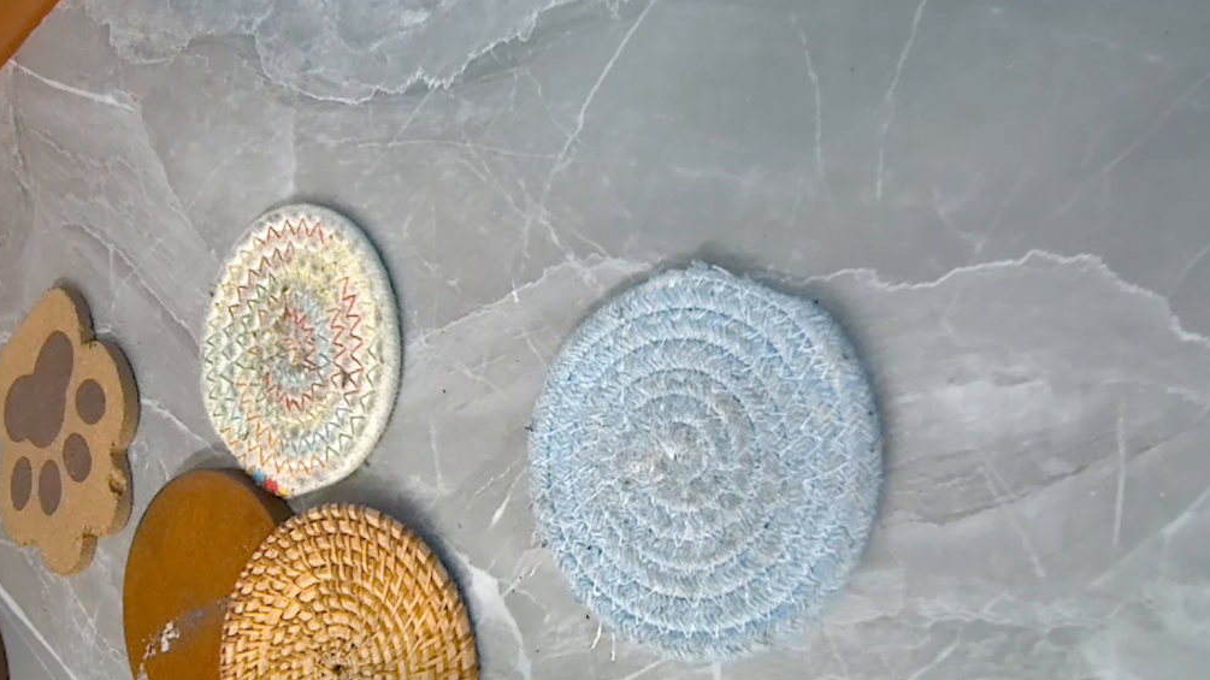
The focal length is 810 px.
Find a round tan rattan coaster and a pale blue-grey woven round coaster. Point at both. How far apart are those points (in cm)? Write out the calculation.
Round tan rattan coaster: pixel (344, 630), depth ≈ 28.8 cm
Pale blue-grey woven round coaster: pixel (706, 414), depth ≈ 23.2 cm
Difference across the image ≈ 14.1 cm
Depth difference = 28.8 − 23.2 = 5.6 cm
Total distance = √(difference across the image² + depth difference²) = √(14.1² + 5.6²) = 15.2 cm
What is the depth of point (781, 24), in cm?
22.9
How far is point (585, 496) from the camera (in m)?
0.250
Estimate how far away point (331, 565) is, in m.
0.289
